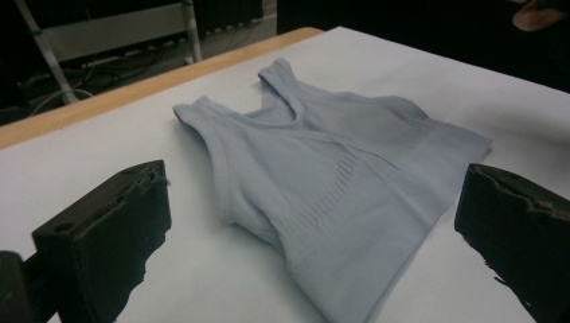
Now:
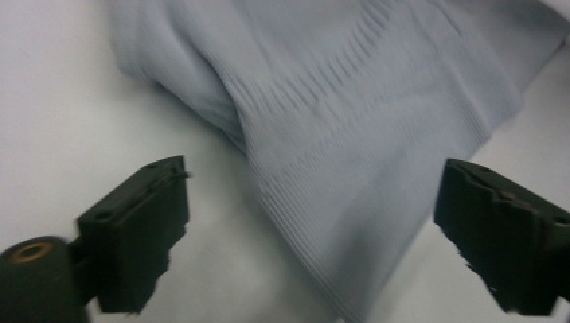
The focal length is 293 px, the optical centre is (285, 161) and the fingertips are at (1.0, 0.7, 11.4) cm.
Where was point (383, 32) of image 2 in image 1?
[351, 177]
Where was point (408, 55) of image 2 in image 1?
[367, 187]
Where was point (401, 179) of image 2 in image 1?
[372, 258]
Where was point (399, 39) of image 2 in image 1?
[361, 179]
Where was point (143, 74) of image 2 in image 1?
[230, 220]
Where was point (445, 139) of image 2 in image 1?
[401, 232]
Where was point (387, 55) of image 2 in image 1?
[355, 190]
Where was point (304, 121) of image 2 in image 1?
[311, 234]
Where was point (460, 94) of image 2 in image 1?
[405, 204]
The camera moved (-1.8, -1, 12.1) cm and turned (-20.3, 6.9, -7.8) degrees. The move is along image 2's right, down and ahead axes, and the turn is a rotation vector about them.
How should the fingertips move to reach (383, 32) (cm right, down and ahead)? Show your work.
Same point in image 1: (351, 177)
Lens distortion: small
Without the rotation = (351, 177) rotated by (20.3, -6.9, 7.8) degrees = (321, 78)
Parallax in x = 321 − 383 = -62 px
Pixels from centre = 321 − 285 = 36 px
Depth = (focal length × move right − pixels from centre × move ahead) ÷ parallax = (293 × (-1.8) − 36 × 12.1) ÷ (-62) = (-527.4 − 435.6) ÷ (-62) = -963 ÷ (-62) = 15.5 cm
Right of the camera = (x − centre x) × depth ÷ focal length = (383 − 285) × 15.5 ÷ 293 = 5.2 cm
Down from the camera = (y − centre y) × depth ÷ focal length = (32 − 161) × 15.5 ÷ 293 = -6.8 cm
Offset = (right, down, depth) − fingertips = (5.2, -6.8, 15.5) − (1.0, 0.7, 11.4) = (4.2, -7.5, 4.1) cm
Would closing now pinch that exact spot? no
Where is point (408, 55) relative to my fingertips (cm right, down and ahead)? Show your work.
Same point in image 1: (367, 187)
Lens distortion: small
Without the rotation = (367, 187) rotated by (20.3, -6.9, 7.8) degrees = (334, 91)
Parallax in x = 334 − 408 = -74 px
Pixels from centre = 334 − 285 = 49 px
Depth = (focal length × move right − pixels from centre × move ahead) ÷ parallax = (293 × (-1.8) − 49 × 12.1) ÷ (-74) = (-527.4 − 592.9) ÷ (-74) = -1120.3 ÷ (-74) = 15.1 cm
Right of the camera = (x − centre x) × depth ÷ focal length = (408 − 285) × 15.1 ÷ 293 = 6.3 cm
Down from the camera = (y − centre y) × depth ÷ focal length = (55 − 161) × 15.1 ÷ 293 = -5.5 cm
Offset = (right, down, depth) − fingertips = (6.3, -5.5, 15.1) − (1.0, 0.7, 11.4) = (5.3, -6.2, 3.7) cm
Would closing now pinch that exact spot? no
